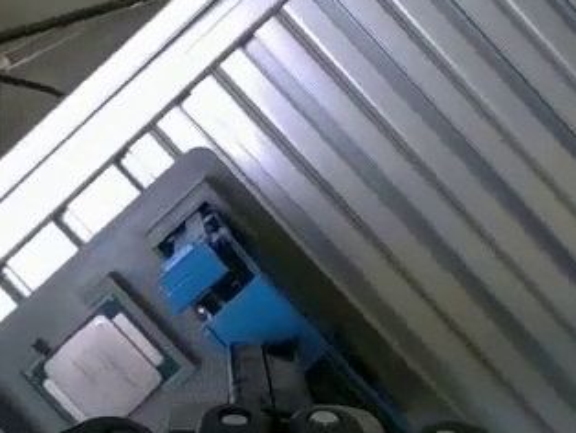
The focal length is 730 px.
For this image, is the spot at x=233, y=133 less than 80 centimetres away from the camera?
Yep
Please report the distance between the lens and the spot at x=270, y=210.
About 34.2 centimetres.
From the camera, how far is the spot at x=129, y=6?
Roughly 108.7 centimetres from the viewpoint.
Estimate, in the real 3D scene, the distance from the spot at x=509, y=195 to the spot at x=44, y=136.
roughly 21.7 centimetres
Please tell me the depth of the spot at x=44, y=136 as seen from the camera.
It's roughly 32.2 centimetres from the lens.
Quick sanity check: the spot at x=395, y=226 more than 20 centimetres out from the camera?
Yep
